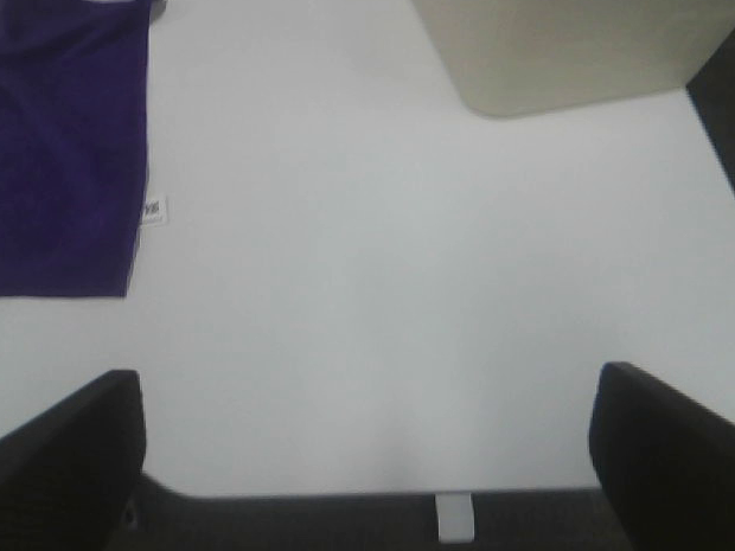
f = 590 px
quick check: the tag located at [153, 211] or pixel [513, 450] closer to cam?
pixel [513, 450]
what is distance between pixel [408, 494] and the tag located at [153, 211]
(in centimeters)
25.9 cm
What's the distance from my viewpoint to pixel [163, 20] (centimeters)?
52.0 cm
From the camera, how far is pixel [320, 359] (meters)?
0.378 m
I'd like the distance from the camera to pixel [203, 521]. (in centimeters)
33.2 cm
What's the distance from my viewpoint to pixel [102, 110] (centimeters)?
46.2 cm
